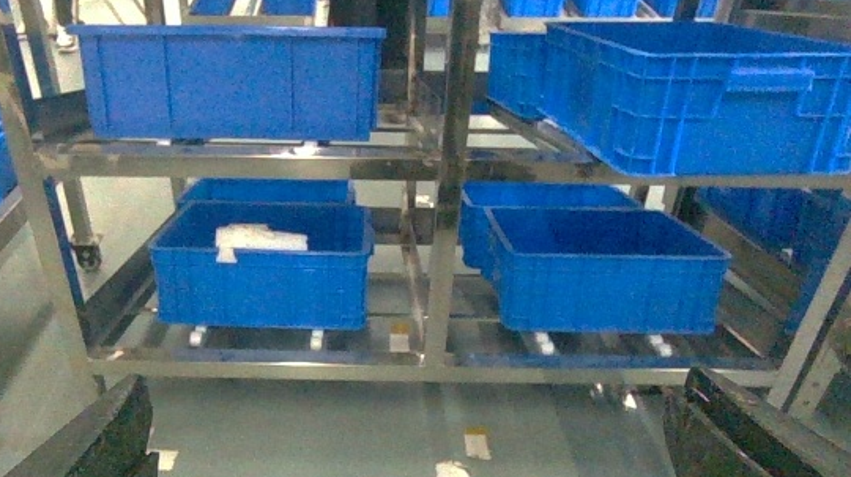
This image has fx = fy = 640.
<question>To pick up the blue box near (163,82), how wide is it across? [centimeters]</question>
<answer>About 16.7 cm, judging by the image.</answer>
<question>The dark blue crate near (317,287): how wide? [centimeters]</question>
<answer>It measures about 40.4 cm.</answer>
<question>Longest side of the blue box near (163,82) — how long? [centimeters]</question>
<answer>It's about 45.2 cm long.</answer>
